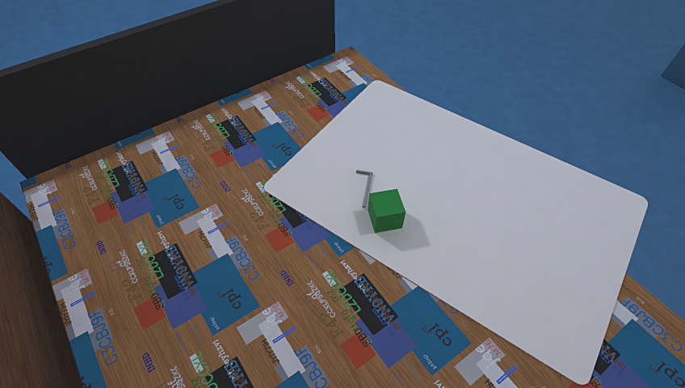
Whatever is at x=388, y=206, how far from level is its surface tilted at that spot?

0 degrees

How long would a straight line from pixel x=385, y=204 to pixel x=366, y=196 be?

6.7 cm

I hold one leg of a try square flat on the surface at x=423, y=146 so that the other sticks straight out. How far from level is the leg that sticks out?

90 degrees

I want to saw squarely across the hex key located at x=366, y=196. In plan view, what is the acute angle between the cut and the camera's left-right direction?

11 degrees

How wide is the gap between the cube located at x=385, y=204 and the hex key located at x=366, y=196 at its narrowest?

0.5 cm

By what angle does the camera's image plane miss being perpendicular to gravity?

37 degrees

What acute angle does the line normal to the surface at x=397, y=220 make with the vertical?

90 degrees

